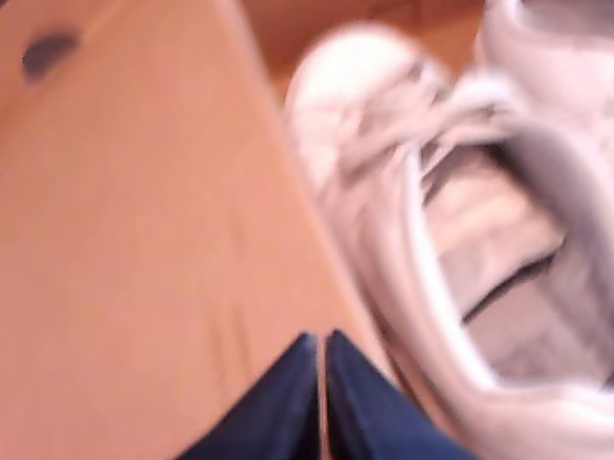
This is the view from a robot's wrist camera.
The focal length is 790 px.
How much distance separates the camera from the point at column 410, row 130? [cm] 29.8 centimetres
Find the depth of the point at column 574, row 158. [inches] 11.2 inches
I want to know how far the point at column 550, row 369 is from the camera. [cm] 31.9 centimetres
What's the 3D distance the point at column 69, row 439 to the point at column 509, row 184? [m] 0.201 metres
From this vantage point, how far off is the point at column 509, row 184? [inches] 13.1 inches
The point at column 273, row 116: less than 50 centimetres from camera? yes
